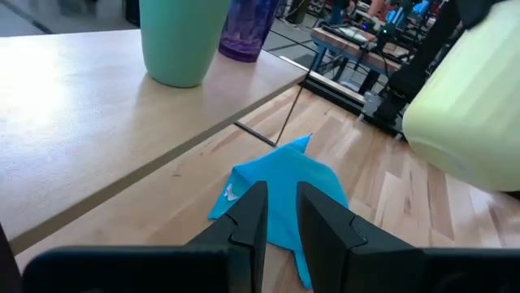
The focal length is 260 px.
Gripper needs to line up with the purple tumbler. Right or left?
Left.
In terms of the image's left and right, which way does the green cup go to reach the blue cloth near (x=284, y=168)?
Right.
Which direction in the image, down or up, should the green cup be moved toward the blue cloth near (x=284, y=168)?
Down.
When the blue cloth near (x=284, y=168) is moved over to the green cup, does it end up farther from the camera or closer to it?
Closer.
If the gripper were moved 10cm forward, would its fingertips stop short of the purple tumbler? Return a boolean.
True
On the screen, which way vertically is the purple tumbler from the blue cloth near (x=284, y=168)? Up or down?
Up.
